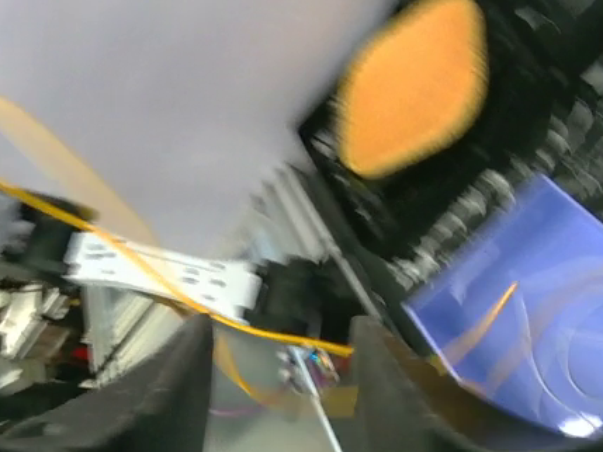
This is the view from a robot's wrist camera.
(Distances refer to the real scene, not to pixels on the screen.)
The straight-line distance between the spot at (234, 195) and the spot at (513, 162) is 44.3 centimeters.
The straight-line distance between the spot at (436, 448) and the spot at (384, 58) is 68.6 centimeters.
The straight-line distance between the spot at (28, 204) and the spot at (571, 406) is 54.6 centimeters.
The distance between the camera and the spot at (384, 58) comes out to 70.7 centimeters.
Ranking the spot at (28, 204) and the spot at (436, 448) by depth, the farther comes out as the spot at (28, 204).
